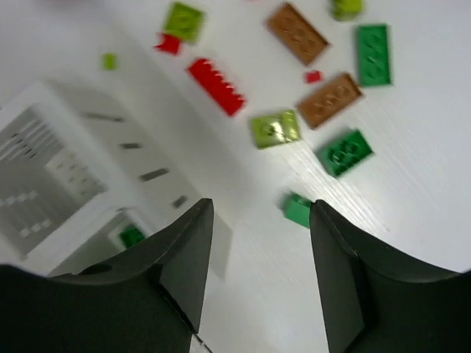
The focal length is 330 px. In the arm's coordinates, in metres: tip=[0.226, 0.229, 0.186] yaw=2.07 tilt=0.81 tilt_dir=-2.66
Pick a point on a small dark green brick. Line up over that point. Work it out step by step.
Small dark green brick: pixel (298, 210)
Going straight down, the gripper lands at: (259, 166)
Offset right in the picture ≈ 0.039 m
Offset up in the picture ≈ -0.042 m
Picture right, in the arm's axes = (cos(yaw), sin(yaw)) = (cos(2.07), sin(2.07)) = (-0.479, 0.878)
Picture up, in the arm's axes = (-sin(yaw), cos(yaw)) = (-0.878, -0.479)
Move = offset right * picture right + offset up * picture up = 0.039 * (-0.479, 0.878) + (-0.042) * (-0.878, -0.479) = (0.018, 0.054) m
New position = tip + move = (0.226, 0.229) + (0.018, 0.054) = (0.244, 0.283) m
Distance to move = sqrt(0.018^2 + 0.054^2) = 0.057 m
Lined up to begin with (within 0.02 m)? 0.057 >= 0.02, so no
